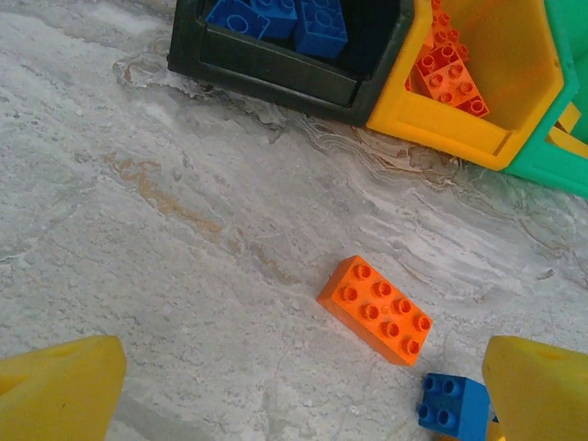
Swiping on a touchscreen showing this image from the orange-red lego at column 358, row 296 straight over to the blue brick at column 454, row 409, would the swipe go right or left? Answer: Right
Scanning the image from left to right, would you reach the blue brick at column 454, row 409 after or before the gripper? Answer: After
